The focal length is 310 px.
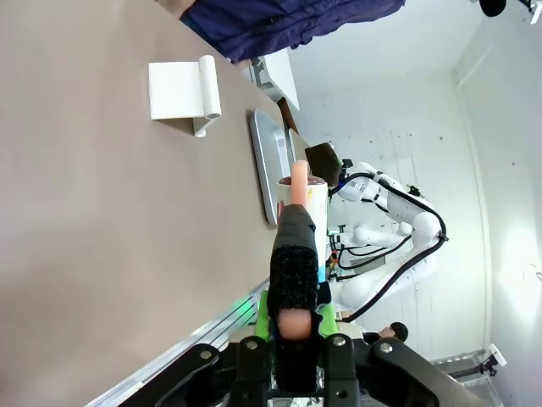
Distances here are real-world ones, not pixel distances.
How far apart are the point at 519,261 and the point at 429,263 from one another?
2425 millimetres

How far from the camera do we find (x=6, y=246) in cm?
19.6

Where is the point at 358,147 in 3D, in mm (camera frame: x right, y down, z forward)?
(1137, -781, 3843)

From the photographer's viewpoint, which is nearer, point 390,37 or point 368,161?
point 390,37

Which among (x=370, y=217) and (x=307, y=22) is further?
(x=370, y=217)

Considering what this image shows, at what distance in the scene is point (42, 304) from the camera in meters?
0.221

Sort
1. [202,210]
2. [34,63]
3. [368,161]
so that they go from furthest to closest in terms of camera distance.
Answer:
[368,161] → [202,210] → [34,63]

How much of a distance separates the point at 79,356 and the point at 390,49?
3.563m

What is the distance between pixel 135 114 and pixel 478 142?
147.35 inches

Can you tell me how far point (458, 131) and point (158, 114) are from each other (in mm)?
3919

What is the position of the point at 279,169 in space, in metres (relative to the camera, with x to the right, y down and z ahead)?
(0.027, -0.134, 1.058)

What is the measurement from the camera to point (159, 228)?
421 millimetres

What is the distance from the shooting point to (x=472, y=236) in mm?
3286

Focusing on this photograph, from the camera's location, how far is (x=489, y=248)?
3.075 metres

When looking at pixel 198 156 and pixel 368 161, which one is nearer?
pixel 198 156

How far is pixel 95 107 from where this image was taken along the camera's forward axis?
32.6cm

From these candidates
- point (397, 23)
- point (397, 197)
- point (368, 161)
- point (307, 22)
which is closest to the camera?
point (307, 22)

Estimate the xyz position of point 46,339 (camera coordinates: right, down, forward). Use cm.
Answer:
(-21.1, 12.3, 21.3)

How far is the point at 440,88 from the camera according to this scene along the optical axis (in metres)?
3.347

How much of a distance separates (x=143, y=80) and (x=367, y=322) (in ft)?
13.536

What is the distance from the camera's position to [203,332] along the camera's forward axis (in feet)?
1.561

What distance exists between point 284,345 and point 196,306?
1.283ft

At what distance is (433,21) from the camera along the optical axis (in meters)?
2.238
